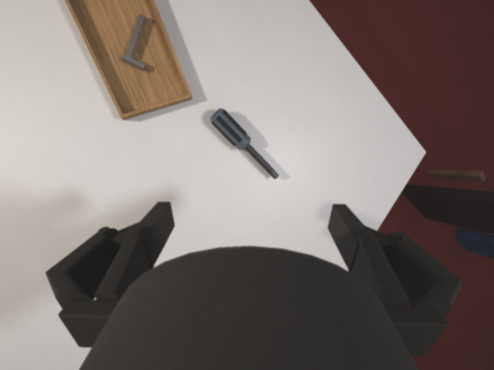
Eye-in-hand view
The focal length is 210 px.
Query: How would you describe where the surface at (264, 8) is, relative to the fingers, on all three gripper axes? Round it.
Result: Right 1 in / up 6 in / forward 8 in.
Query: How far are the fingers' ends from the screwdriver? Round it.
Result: About 5 in.
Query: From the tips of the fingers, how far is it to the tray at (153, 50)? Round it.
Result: About 8 in.
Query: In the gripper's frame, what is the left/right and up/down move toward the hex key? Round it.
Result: Left 4 in / up 4 in.
